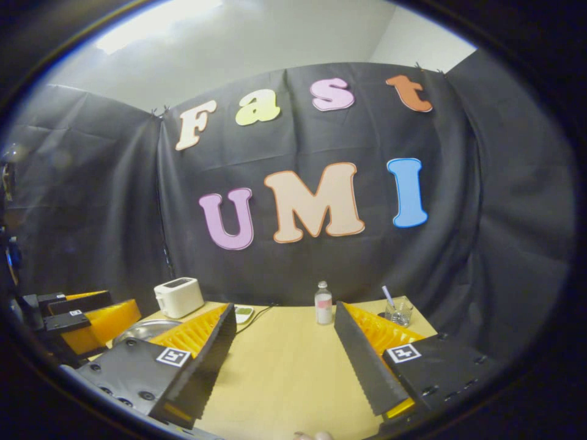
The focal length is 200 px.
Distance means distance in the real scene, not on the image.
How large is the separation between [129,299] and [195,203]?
665mm

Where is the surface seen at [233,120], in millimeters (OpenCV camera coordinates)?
(-288, -560, 818)

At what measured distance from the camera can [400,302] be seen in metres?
0.586

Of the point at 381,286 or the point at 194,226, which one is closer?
the point at 381,286

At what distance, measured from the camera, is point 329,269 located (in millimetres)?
791

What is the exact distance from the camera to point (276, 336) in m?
0.568

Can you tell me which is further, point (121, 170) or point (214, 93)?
point (214, 93)

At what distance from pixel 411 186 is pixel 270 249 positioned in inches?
26.61

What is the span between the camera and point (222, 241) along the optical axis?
86.9 centimetres

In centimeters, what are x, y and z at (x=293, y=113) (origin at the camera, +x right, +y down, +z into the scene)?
(0.7, -54.5, 76.7)

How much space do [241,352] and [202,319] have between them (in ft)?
1.803

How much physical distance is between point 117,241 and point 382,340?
98.4 centimetres

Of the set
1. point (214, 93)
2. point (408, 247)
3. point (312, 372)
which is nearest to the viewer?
point (312, 372)

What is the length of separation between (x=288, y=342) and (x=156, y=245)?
2.774 feet

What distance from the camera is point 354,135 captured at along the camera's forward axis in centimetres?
73.0

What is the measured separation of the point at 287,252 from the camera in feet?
2.683

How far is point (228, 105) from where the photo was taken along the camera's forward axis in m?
0.817

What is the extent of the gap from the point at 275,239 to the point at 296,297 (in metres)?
0.315

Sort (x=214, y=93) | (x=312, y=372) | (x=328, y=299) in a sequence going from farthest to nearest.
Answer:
(x=214, y=93)
(x=328, y=299)
(x=312, y=372)

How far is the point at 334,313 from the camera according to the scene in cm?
69.3

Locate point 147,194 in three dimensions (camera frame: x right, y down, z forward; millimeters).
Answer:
(-764, -159, 821)

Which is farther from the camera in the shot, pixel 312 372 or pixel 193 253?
pixel 193 253

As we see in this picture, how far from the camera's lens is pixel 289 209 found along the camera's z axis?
802 millimetres
